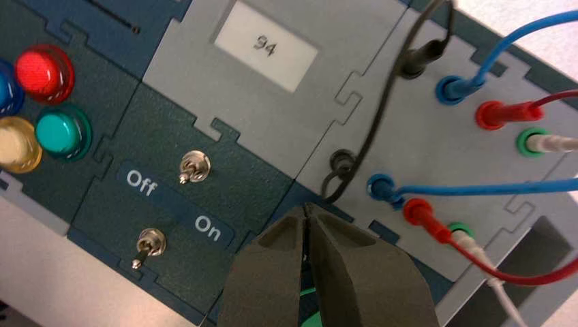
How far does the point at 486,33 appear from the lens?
131mm

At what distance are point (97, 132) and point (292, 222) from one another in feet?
0.429

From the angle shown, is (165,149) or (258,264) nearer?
(258,264)

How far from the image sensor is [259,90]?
14.8 centimetres

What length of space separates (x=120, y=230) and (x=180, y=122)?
75mm

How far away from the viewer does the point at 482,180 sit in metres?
0.140

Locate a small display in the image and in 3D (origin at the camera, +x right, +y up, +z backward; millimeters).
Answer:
(266,44), at (-10, 60, -145)

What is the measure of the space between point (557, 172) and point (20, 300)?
0.455 metres

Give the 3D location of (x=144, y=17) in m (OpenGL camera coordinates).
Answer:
(-0.075, 0.077, -0.150)

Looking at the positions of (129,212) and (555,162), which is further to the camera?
(129,212)

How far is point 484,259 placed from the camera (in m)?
0.119

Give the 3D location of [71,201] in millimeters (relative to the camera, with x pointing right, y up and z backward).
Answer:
(-128, -22, -171)

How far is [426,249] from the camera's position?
148mm

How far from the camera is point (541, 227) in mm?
152

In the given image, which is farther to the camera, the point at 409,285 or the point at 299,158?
the point at 299,158

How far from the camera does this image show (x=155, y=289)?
0.172 m

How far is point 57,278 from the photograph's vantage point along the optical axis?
0.938 feet

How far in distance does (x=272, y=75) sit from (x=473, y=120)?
0.326 feet
